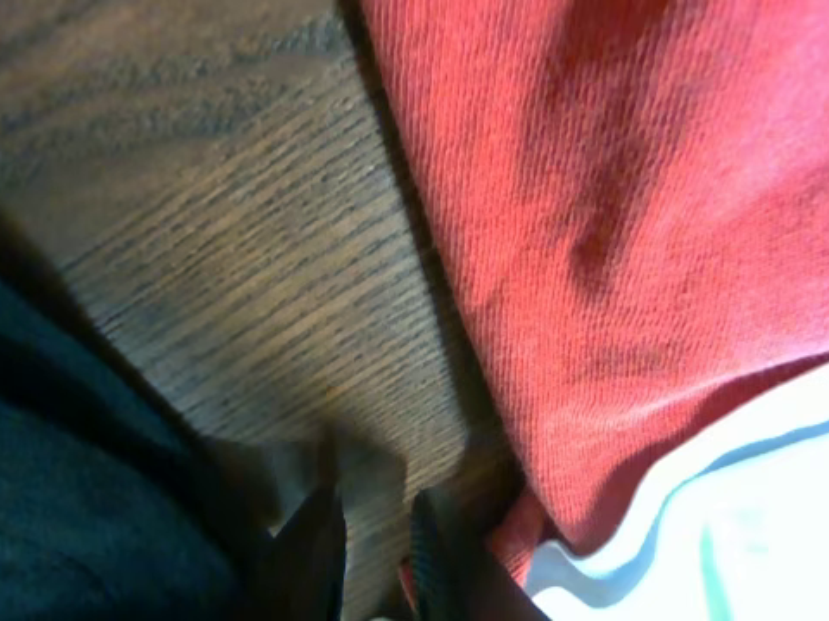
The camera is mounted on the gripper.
In the tool frame, the up-or-down offset from the tool line to the red garment seen at [670, 149] is 61 millimetres up.
Along the camera's viewing axis, the red garment seen at [670, 149] is 62 millimetres out.
In this image, the red garment seen at [670, 149] sits on the gripper's right.
The TCP must translate sideways to align with the cloth seen at [779, 525], by 67 millimetres to the right.
